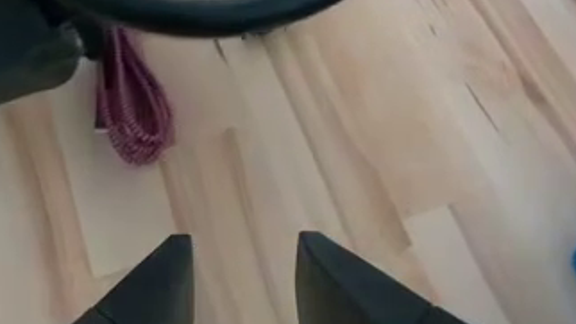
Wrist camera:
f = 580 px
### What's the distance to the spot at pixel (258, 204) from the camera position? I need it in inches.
roughly 10.5 in

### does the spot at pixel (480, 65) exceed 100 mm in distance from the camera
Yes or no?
yes

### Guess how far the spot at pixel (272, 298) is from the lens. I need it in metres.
roughly 0.250 m

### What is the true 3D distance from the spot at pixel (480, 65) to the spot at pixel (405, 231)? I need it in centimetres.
roughly 9.9 cm

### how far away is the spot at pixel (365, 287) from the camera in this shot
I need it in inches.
roughly 3.3 in

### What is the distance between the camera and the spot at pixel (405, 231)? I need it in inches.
roughly 10.6 in

